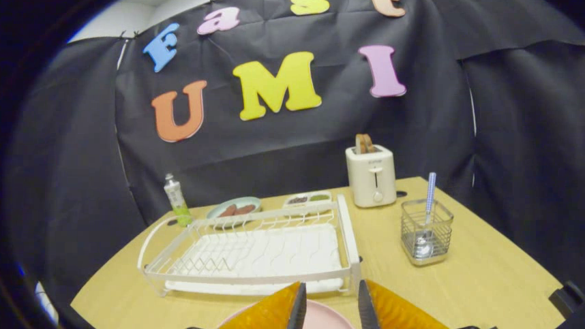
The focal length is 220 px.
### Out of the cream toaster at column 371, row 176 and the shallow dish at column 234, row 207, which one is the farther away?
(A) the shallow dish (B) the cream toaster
A

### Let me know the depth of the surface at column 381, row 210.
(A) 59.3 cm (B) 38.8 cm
A

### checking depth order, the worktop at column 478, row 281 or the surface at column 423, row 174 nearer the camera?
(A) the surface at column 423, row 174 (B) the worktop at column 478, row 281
B

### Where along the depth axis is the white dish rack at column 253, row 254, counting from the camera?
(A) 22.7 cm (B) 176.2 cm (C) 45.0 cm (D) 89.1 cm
C

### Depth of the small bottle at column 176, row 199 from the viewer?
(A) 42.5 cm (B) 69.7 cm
B

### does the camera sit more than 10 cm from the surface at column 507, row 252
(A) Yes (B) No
A

